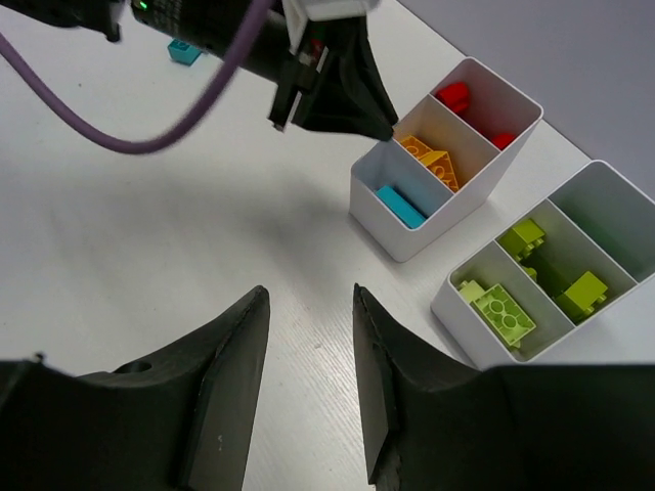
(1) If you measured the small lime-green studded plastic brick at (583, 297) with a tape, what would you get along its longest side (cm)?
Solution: About 3.6 cm.
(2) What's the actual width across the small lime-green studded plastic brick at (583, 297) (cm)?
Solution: About 2.6 cm.
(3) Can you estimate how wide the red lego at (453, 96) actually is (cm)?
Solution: About 3.0 cm.
